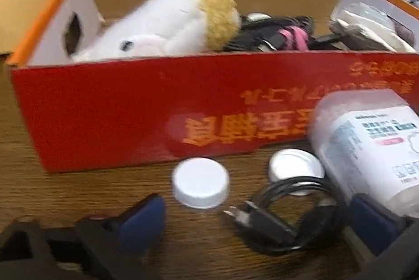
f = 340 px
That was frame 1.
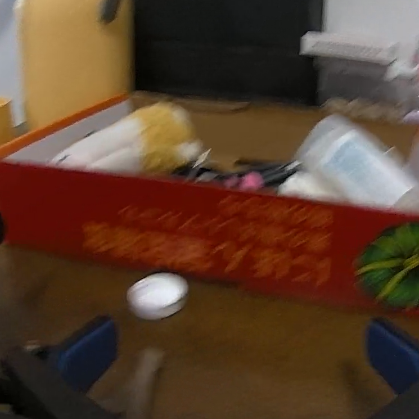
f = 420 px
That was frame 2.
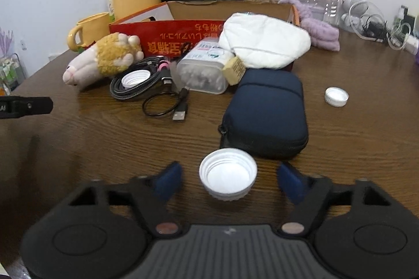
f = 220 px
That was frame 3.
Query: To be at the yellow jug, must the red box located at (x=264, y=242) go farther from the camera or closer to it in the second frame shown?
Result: farther
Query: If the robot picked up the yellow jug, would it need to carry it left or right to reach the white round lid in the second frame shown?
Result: right
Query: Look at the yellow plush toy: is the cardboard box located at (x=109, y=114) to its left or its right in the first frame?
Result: left
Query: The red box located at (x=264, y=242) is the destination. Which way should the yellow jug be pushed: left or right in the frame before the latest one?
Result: right
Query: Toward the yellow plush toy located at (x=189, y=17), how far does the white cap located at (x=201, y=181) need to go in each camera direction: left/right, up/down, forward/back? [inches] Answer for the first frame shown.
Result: left 0.4, up 3.6, forward 0.7
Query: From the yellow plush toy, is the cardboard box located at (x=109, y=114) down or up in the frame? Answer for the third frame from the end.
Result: down
